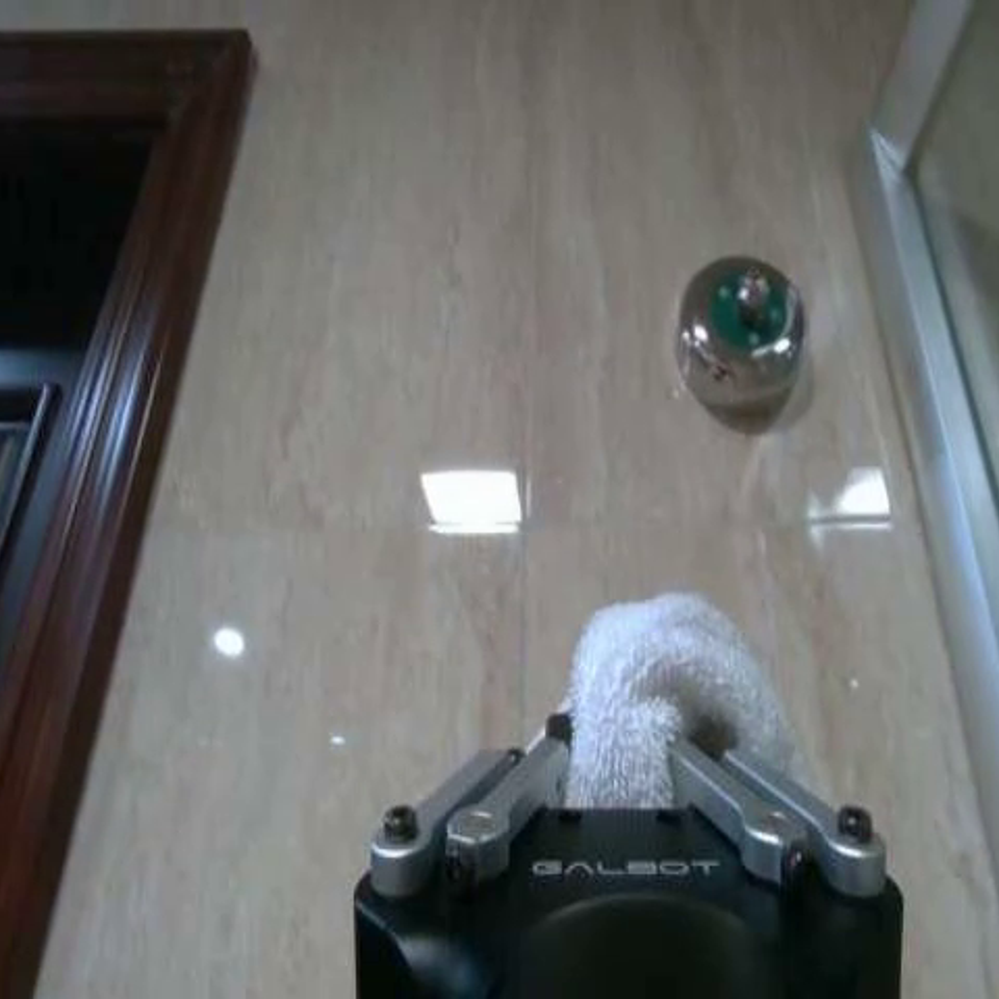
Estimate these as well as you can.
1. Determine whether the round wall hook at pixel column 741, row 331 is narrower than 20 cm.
Yep
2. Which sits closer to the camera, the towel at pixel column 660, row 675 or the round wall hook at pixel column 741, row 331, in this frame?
towel
